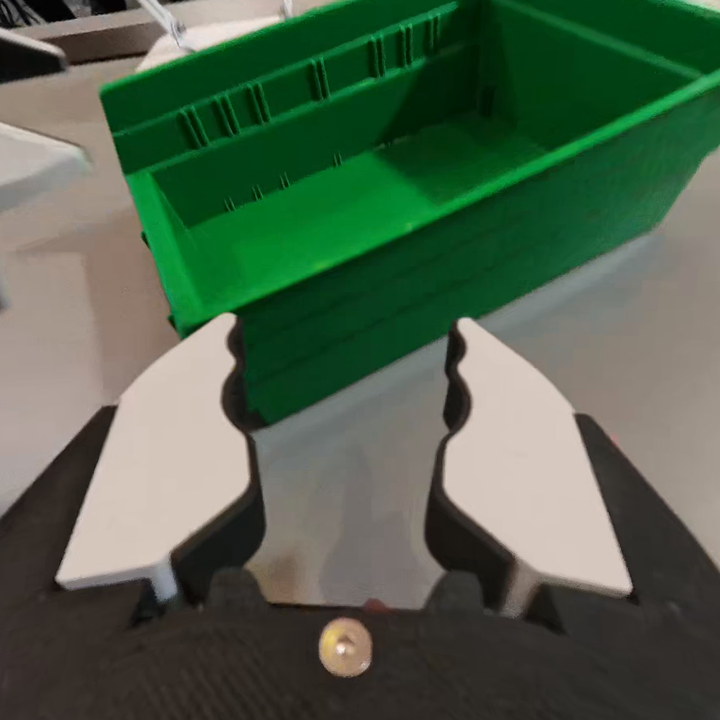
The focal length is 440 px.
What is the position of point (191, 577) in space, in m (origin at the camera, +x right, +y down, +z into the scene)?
(-0.025, 0.032, 0.066)

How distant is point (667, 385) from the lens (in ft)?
0.715

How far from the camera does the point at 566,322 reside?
0.244 metres

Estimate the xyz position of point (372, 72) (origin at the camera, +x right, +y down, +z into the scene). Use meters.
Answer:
(0.009, -0.211, 0.312)

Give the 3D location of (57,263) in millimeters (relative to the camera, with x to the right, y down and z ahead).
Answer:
(-231, -76, 326)

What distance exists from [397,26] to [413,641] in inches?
14.30

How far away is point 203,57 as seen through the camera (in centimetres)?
26.0

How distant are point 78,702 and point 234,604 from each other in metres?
0.018

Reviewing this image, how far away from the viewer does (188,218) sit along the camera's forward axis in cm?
32.2

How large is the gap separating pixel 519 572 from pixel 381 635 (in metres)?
0.024

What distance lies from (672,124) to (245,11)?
605 millimetres

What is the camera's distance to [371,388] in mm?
236

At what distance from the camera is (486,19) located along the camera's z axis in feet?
1.034

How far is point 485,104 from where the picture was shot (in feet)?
1.151

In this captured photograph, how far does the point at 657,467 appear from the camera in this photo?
198 millimetres

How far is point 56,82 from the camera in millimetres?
516
